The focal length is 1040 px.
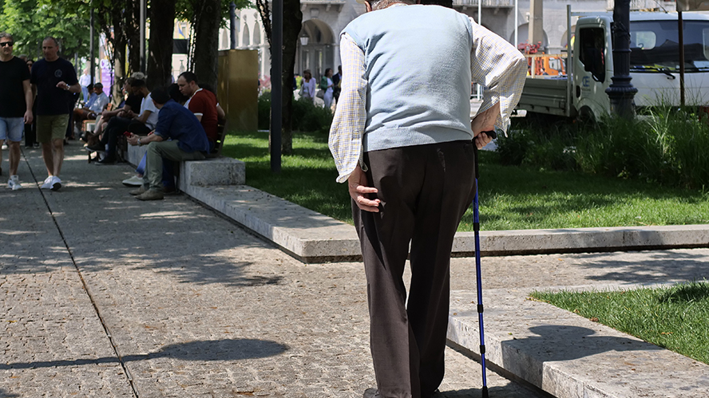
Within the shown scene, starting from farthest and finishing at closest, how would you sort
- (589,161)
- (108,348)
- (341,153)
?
(589,161)
(108,348)
(341,153)

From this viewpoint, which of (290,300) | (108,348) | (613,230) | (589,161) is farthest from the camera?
(589,161)

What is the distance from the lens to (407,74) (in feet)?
14.3

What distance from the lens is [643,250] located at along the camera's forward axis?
886 cm

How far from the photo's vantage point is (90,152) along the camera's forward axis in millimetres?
18116

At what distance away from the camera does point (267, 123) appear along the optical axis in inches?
1112

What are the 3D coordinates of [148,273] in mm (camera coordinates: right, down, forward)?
(-1533, 557, 7721)

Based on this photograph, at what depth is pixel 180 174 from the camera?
42.6 feet

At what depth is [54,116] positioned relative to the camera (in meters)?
13.3

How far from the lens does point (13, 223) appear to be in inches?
404

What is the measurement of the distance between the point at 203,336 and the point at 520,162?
1071 centimetres

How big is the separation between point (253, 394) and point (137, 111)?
1327 centimetres

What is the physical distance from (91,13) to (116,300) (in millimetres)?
34969

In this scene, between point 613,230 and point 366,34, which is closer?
point 366,34

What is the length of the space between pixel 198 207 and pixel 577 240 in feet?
15.4

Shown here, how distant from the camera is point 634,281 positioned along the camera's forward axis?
741 cm

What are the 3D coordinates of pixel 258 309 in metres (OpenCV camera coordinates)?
(-0.61, 0.70, 6.57)

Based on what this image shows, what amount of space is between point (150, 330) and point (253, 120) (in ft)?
69.2

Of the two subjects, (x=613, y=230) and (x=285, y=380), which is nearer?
(x=285, y=380)

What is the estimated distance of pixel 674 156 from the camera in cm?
1252

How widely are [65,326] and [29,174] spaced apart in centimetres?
995

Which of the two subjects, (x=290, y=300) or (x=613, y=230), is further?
(x=613, y=230)

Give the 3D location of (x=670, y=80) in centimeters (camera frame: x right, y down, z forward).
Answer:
(511, -193, 1678)
